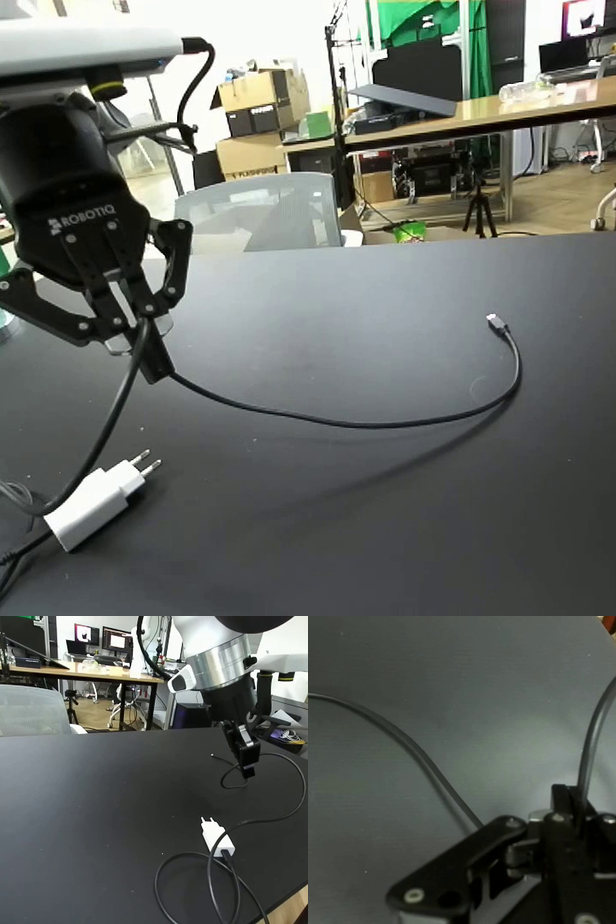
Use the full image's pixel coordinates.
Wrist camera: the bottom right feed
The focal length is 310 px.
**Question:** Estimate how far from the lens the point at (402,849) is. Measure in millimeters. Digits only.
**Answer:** 285

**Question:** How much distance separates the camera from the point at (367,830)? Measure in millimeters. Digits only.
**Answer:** 292

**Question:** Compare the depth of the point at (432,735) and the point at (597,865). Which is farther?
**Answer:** point at (432,735)

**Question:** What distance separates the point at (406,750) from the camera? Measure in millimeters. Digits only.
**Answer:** 302

